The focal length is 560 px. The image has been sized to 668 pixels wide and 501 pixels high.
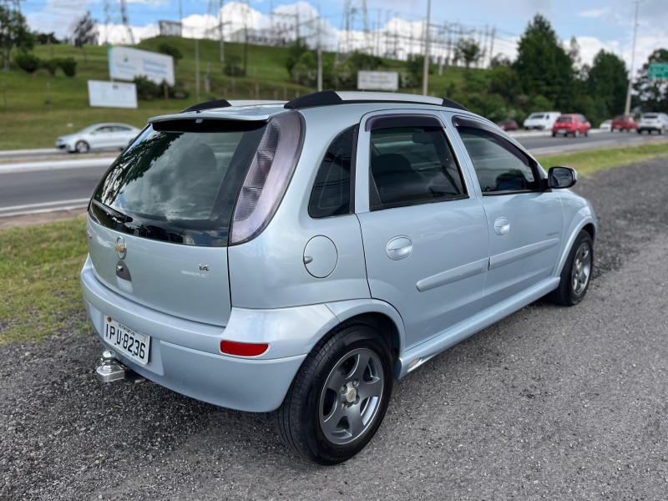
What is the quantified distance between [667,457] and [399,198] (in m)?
1.90

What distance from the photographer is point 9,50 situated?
56.3m

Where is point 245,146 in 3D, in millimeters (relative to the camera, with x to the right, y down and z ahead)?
(-408, -481, 2592)

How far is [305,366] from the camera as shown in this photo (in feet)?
8.34

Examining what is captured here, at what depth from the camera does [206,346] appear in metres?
2.50

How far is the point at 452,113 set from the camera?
3.54 m

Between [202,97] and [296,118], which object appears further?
[202,97]

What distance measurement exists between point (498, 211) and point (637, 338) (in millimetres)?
1748

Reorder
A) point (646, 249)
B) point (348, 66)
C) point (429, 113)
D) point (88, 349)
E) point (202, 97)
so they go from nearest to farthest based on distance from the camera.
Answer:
point (429, 113) < point (88, 349) < point (646, 249) < point (202, 97) < point (348, 66)

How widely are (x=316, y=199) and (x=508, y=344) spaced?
2.37m

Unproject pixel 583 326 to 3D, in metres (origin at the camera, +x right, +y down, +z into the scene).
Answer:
(2.05, 0.62, 4.60)

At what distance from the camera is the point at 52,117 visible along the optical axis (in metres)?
41.2

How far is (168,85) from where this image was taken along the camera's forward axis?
175 ft

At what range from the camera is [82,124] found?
39812 millimetres

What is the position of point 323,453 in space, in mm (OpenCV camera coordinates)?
(-50, 981, 2701)

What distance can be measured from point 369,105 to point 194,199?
3.56 feet

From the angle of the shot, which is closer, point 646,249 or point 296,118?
point 296,118

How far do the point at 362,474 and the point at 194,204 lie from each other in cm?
154

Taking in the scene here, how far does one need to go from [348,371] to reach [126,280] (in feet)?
4.00

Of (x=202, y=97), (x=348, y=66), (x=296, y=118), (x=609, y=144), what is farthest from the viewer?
(x=348, y=66)

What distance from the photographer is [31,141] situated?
1304 inches

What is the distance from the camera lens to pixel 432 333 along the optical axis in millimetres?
3271

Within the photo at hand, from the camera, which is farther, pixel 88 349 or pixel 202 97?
pixel 202 97
